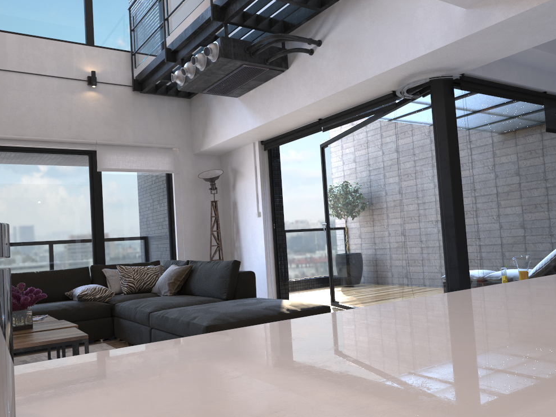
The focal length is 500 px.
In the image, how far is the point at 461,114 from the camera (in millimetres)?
4121

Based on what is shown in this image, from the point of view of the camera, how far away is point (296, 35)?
14.0ft

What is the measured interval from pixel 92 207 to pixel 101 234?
0.33 m

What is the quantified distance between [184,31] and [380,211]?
8.74 ft

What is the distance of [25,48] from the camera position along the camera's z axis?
5.59 metres

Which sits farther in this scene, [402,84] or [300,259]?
[300,259]

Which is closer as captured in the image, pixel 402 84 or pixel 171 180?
pixel 402 84

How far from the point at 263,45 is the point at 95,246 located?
3.12 meters

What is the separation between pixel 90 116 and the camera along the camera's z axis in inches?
233

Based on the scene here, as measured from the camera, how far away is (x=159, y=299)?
14.5 ft

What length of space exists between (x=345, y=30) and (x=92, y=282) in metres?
3.59

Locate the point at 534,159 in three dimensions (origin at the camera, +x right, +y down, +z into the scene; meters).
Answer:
(2.40, -0.46, 4.69)

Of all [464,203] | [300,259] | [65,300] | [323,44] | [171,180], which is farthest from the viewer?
[300,259]

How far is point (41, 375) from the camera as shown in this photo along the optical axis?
0.47 metres

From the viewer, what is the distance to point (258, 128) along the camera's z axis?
5373 mm

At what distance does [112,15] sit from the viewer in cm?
626

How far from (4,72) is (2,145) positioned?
0.80m

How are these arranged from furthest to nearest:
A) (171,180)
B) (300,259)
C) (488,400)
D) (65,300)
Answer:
1. (300,259)
2. (171,180)
3. (65,300)
4. (488,400)

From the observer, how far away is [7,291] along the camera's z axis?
256mm

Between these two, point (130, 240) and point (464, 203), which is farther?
point (130, 240)

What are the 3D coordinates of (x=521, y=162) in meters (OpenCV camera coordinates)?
(2.21, -0.42, 4.56)

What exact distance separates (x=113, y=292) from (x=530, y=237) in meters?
3.94

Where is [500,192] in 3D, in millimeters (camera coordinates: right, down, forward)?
(1917, -141, 4331)
